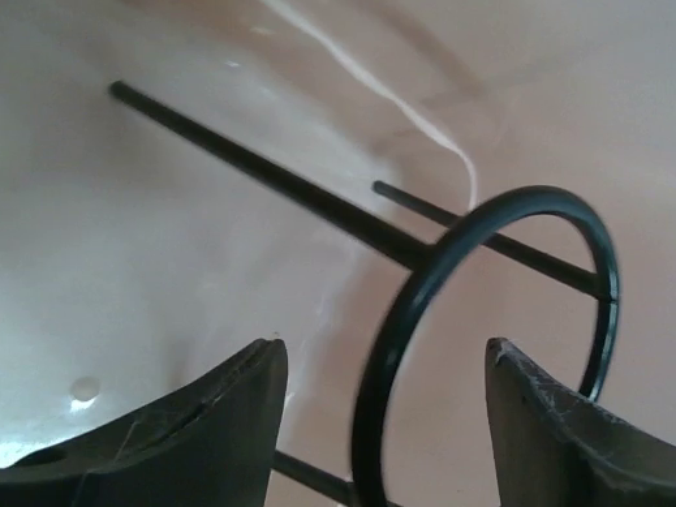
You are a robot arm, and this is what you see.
need distance the spot at x=147, y=340 to the spot at x=529, y=203
Give it in millimeters. Return JSON.

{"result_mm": 143}

Could you check which is nearer to the camera, the spot at x=529, y=203 or the spot at x=417, y=477? Return JSON.

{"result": "spot at x=529, y=203"}

The spot at x=482, y=187 nearer to the lens than the spot at x=371, y=403? Return JSON.

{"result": false}

distance camera the spot at x=637, y=459
Give it in millimeters. Return JSON.

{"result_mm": 66}

Work out how far the spot at x=487, y=87 is from the camera's viewpoint. Give it in millimeters. Return JSON.

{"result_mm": 147}

What's the z-distance of the spot at x=147, y=340 from the camera, in millimeters? Return JSON.

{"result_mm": 196}

Distance between the spot at x=487, y=87 and the spot at x=417, y=477 please
Give it in millimeters. Return JSON.

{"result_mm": 145}

